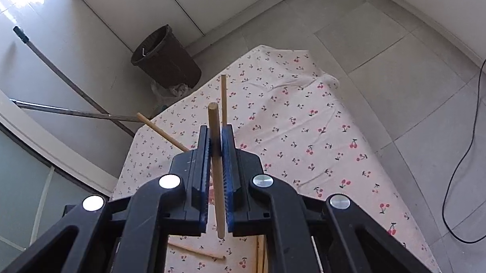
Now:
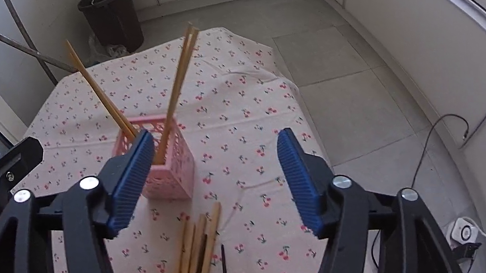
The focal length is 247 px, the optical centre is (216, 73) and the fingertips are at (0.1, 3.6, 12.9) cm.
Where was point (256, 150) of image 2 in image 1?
[306, 150]
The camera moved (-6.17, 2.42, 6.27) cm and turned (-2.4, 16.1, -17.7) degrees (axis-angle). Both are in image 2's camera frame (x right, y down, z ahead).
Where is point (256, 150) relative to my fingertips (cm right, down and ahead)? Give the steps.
Same point in image 1: (306, 150)
Lens distortion: too large to triangulate
Estimated depth ≈ 34.4 cm
Right of the camera ≈ 5.9 cm
Down from the camera ≈ 11.1 cm
Offset = (right, down, depth) - fingertips = (5.9, 11.1, 34.4) - (0.1, 3.6, 12.9) = (5.8, 7.5, 21.5) cm
Would the fingertips close on that exact spot? no
